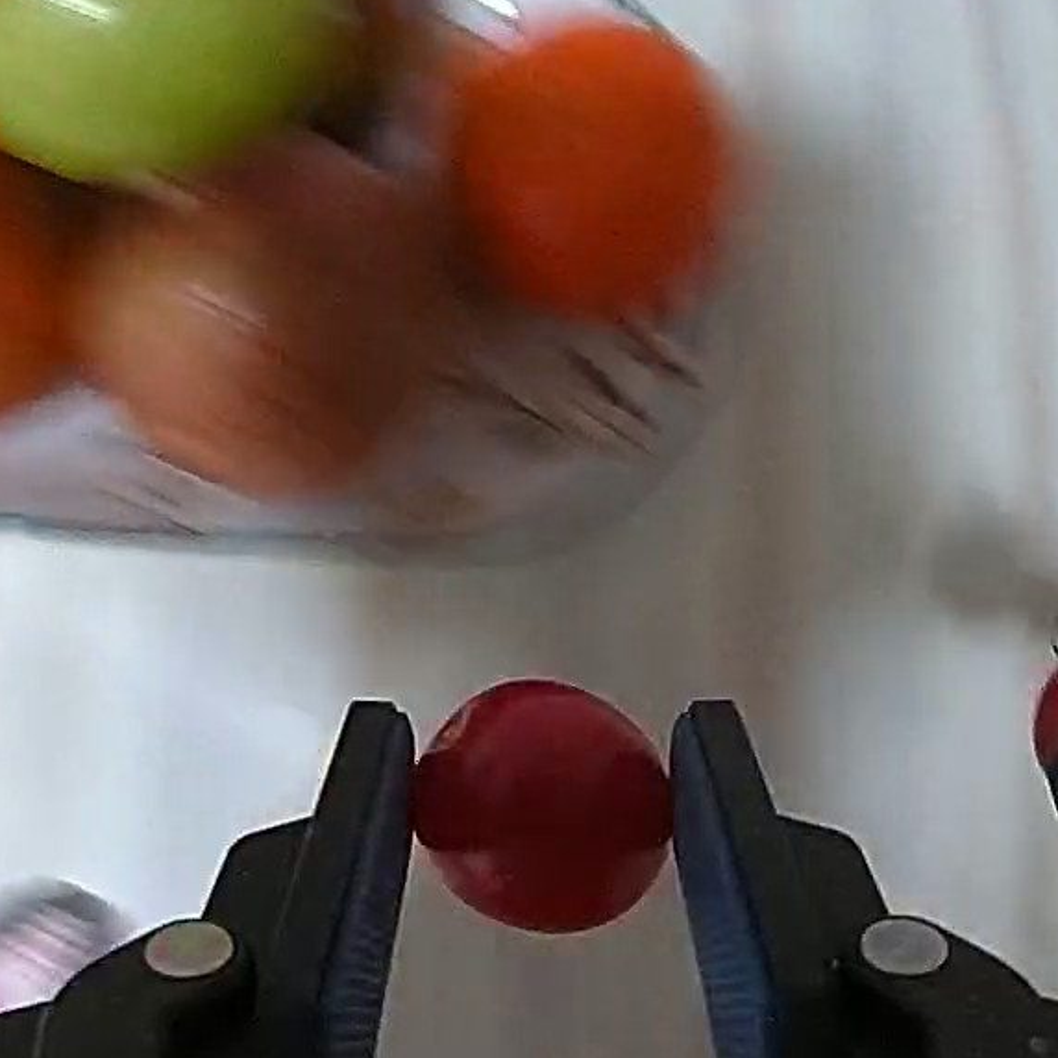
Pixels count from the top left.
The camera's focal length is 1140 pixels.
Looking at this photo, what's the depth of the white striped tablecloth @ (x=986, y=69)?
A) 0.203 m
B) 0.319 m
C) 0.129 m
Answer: B
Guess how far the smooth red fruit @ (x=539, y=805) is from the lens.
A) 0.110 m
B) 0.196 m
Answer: A
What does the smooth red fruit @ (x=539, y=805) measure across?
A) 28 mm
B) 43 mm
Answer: A
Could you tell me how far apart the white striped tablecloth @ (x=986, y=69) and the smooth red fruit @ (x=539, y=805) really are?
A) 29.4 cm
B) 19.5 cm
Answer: A
